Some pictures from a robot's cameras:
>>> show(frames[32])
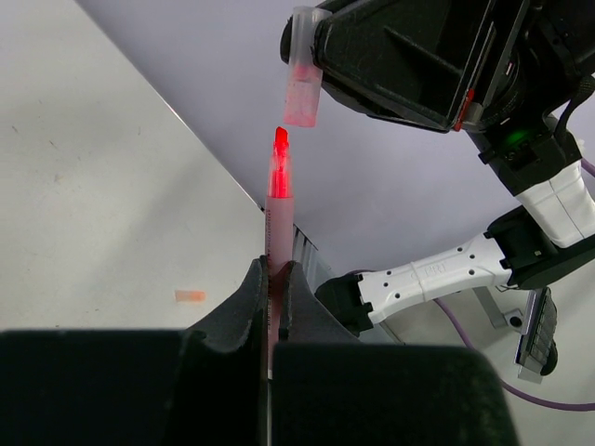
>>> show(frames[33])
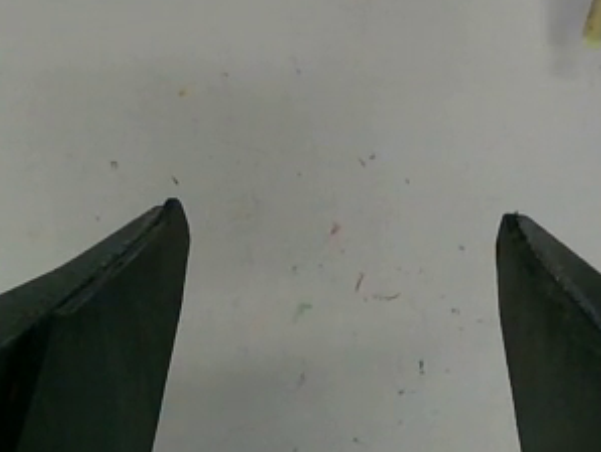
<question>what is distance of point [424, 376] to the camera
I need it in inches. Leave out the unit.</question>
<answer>15.1</answer>
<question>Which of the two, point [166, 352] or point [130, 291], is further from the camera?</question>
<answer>point [166, 352]</answer>
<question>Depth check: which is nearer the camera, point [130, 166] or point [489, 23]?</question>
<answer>point [130, 166]</answer>
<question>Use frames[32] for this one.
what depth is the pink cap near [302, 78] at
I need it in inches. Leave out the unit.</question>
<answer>5.0</answer>
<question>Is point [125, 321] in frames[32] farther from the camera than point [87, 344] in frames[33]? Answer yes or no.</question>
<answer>Yes</answer>
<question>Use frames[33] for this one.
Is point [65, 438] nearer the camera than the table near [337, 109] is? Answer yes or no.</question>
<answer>Yes</answer>
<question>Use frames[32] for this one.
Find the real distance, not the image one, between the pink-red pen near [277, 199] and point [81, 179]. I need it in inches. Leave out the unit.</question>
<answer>14.6</answer>
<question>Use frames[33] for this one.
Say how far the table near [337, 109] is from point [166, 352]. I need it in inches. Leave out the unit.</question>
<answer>10.0</answer>
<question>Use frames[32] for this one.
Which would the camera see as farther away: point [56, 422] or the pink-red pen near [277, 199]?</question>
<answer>pink-red pen near [277, 199]</answer>
